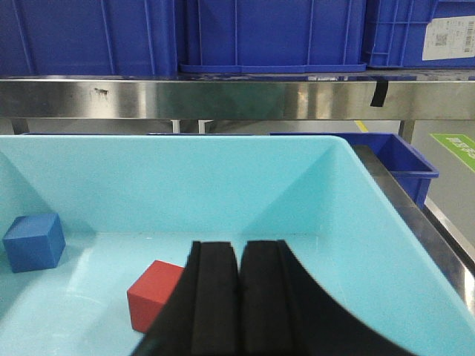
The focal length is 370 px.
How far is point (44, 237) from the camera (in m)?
0.306
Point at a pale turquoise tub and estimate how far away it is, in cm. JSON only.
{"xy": [312, 186], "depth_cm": 34.3}
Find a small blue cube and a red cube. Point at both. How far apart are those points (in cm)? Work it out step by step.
Small blue cube: pixel (33, 240), depth ≈ 30.5 cm
Red cube: pixel (150, 304), depth ≈ 24.2 cm
Difference across the image ≈ 11.4 cm
Depth difference = 30.5 - 24.2 = 6.3 cm
Distance = √(difference across the image² + depth difference²) = √(11.4² + 6.3²) = 13.0 cm
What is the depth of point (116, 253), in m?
0.336
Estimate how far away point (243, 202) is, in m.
0.351
